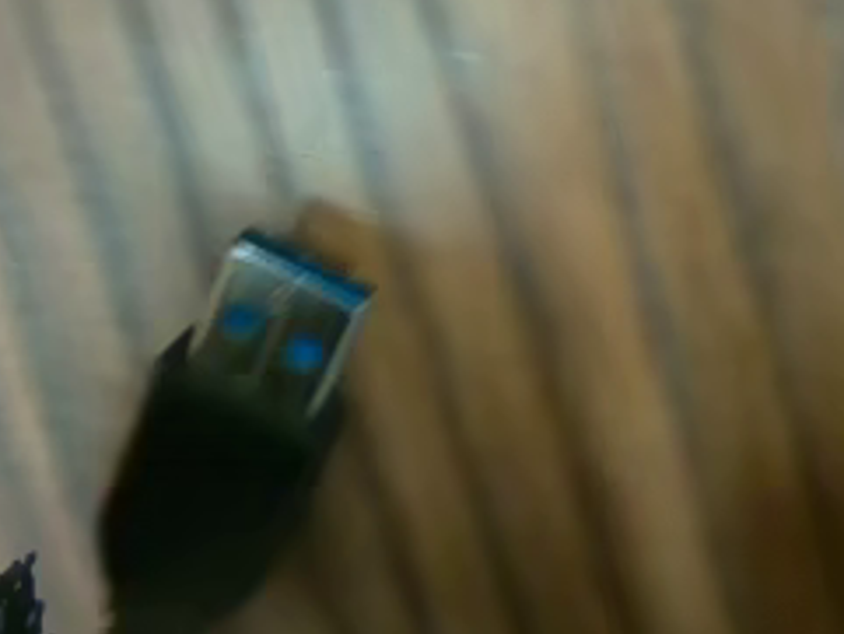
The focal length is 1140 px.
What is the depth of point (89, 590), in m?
0.114
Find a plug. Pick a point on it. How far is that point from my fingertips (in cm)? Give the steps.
Where the fingertips would meet: at (589, 633), depth: about 9.5 cm
Plug: at (239, 415), depth: about 10.6 cm
Forward = object depth - fingertip depth = 10.6 - 9.5 = 1.1 cm
Right of the fingertips: about -3.3 cm
Down from the fingertips: about -1.6 cm
Total distance = sqrt(forward^2 + right^2 + down^2) = sqrt(1.1^2 + (-3.3)^2 + (-1.6)^2) = 3.8 cm
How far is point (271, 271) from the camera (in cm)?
10.2
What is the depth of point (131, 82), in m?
0.101
